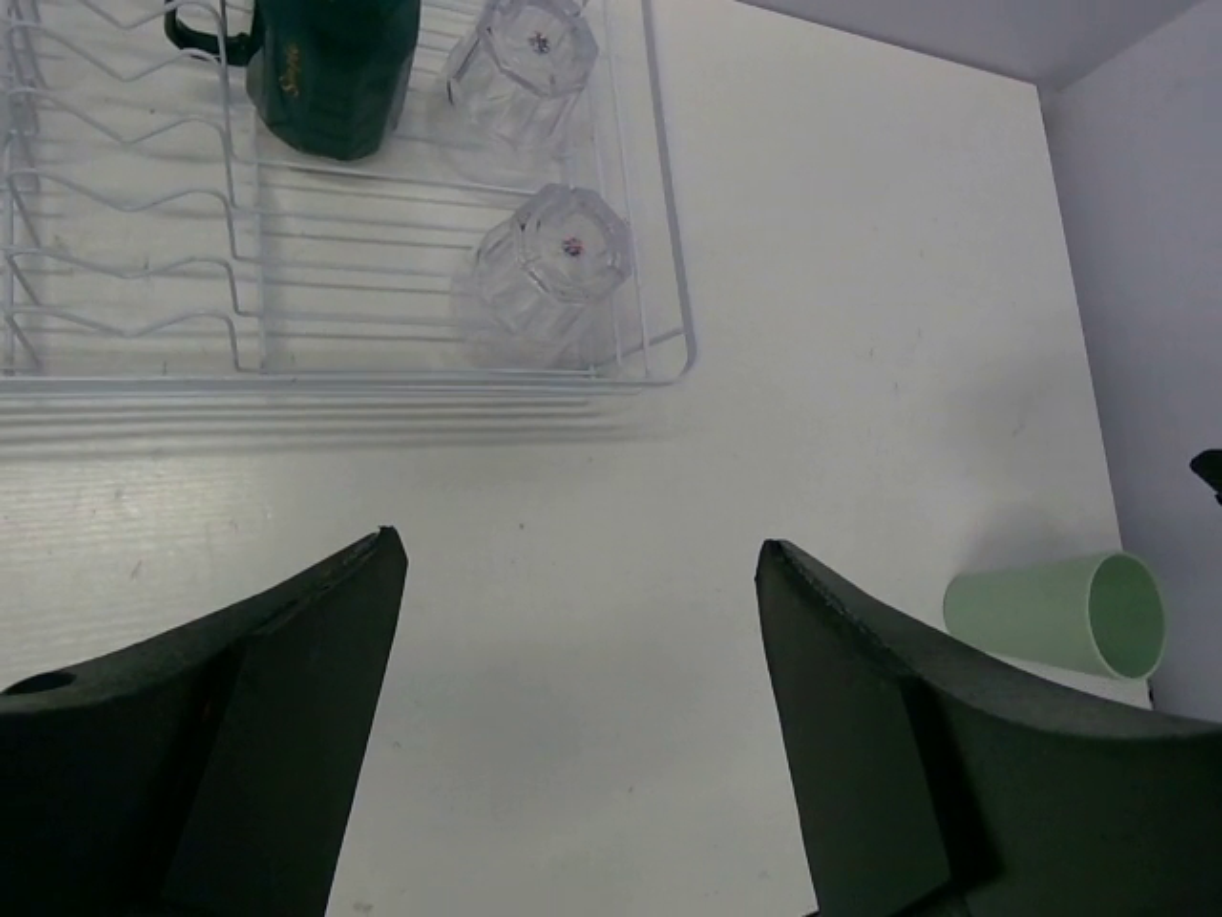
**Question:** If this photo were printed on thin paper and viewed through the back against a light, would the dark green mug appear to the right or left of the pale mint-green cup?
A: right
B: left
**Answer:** A

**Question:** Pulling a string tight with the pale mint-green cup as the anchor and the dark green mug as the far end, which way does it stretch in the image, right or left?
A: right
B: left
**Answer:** B

